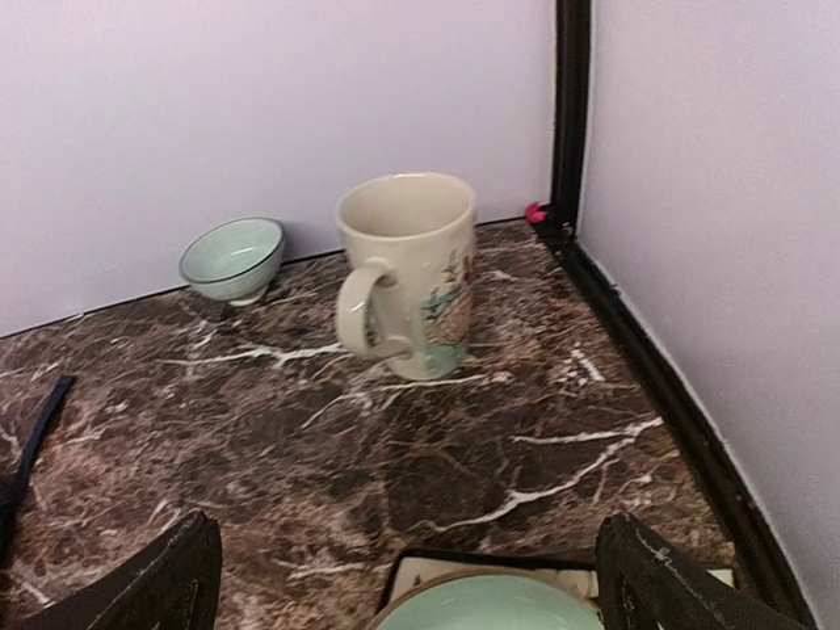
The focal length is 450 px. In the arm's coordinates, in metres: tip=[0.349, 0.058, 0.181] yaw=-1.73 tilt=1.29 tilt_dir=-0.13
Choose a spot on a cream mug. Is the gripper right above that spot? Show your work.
Cream mug: at (407, 277)
Going straight down, the gripper lands at: (437, 619)
Gap right in the picture ≈ -0.009 m
Gap up in the picture ≈ 0.184 m
Picture right, in the arm's axes = (cos(yaw), sin(yaw)) = (cos(-1.73), sin(-1.73)) = (-0.159, -0.987)
Picture up, in the arm's axes = (-sin(yaw), cos(yaw)) = (0.987, -0.159)
Move = gap right × picture right + gap up × picture up = -0.009 × (-0.159, -0.987) + 0.184 × (0.987, -0.159) = (0.183, -0.020) m
New position = tip + move = (0.349, 0.058) + (0.183, -0.020) = (0.532, 0.038) m
Length of the move = √(0.183² + (-0.020)²) = 0.184 m
Lined up (within 0.02 m)? 0.184 ≥ 0.02, so no
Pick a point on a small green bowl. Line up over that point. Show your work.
Small green bowl: at (232, 256)
Going straight down, the gripper lands at: (437, 619)
Gap right in the picture ≈ -0.207 m
Gap up in the picture ≈ 0.347 m
Picture right, in the arm's axes = (cos(yaw), sin(yaw)) = (cos(-1.73), sin(-1.73)) = (-0.159, -0.987)
Picture up, in the arm's axes = (-sin(yaw), cos(yaw)) = (0.987, -0.159)
Move = gap right × picture right + gap up × picture up = -0.207 × (-0.159, -0.987) + 0.347 × (0.987, -0.159) = (0.375, 0.149) m
New position = tip + move = (0.349, 0.058) + (0.375, 0.149) = (0.724, 0.207) m
Length of the move = √(0.375² + 0.149²) = 0.404 m
Already lined up (within 0.02 m)? 0.404 ≥ 0.02, so no
